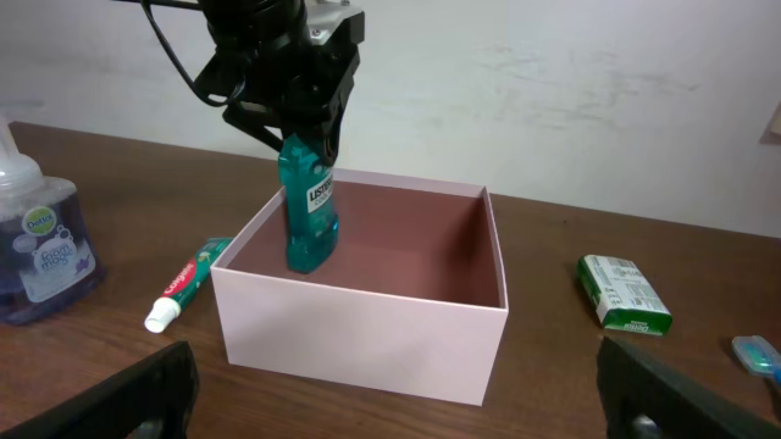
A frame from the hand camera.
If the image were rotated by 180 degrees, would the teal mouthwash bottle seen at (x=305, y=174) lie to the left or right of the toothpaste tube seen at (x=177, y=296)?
Left.
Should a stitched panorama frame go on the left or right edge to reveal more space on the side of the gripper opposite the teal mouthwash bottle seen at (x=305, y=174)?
Right.
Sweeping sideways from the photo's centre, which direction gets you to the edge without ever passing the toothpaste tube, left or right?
Right.
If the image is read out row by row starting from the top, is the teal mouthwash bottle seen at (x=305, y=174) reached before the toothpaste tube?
Yes.
